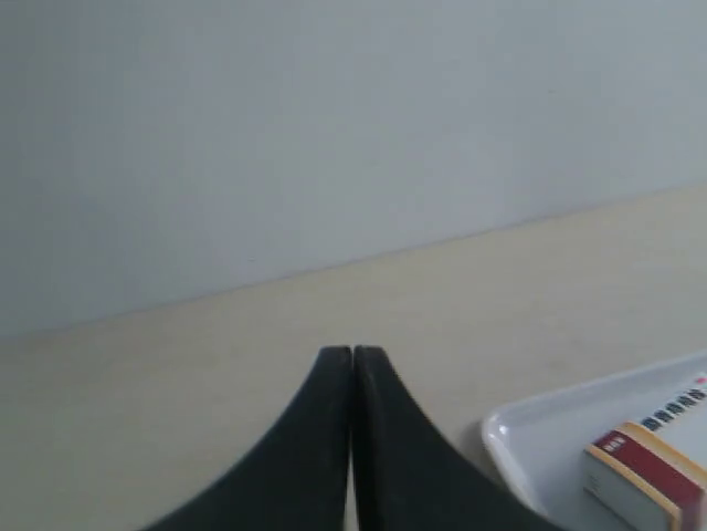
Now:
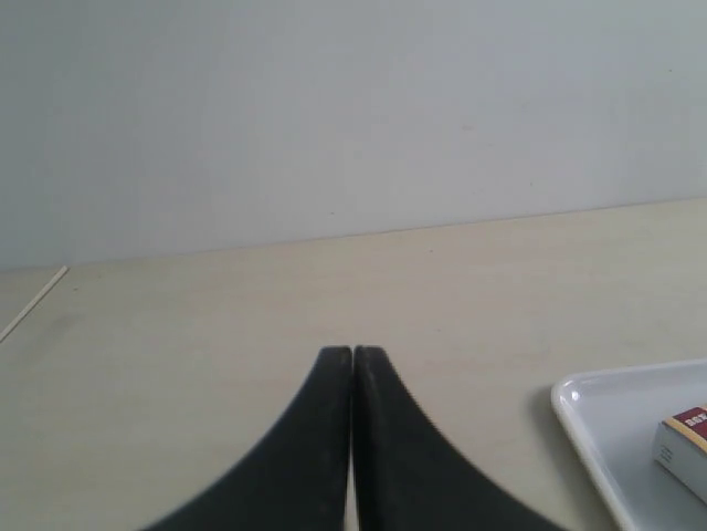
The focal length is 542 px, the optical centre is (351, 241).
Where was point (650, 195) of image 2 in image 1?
[557, 212]
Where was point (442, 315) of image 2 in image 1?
hidden
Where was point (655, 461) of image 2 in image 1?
[584, 489]
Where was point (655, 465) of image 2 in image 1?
[584, 492]
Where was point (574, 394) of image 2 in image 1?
[502, 427]
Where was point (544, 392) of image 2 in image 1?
[473, 428]
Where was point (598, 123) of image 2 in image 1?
[502, 149]
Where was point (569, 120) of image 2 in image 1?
[475, 148]
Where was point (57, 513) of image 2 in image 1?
out of view
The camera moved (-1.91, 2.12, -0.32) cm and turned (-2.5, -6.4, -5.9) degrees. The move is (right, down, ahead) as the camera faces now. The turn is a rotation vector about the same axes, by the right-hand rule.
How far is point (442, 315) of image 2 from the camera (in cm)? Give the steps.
Match in image 1: hidden, so can't triangulate
Estimated depth ≈ 52.2 cm
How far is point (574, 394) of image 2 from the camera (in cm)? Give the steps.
Match in image 1: (502, 427)
Lens distortion: small
Corrected for the turn = (502, 427) rotated by (2.5, 6.4, 5.9) degrees = (547, 425)
Shift in y = 425 - 394 = 31 px
Pixels from centre = 425 - 241 = 184 px
Depth = (focal length * move down - pixels from centre * move ahead) / shift = (542 * 2.12 - 184 * (-0.32)) / 31 = (1149.04 - (-58.88)) / 31 = 1207.92 / 31 = 39.0 cm
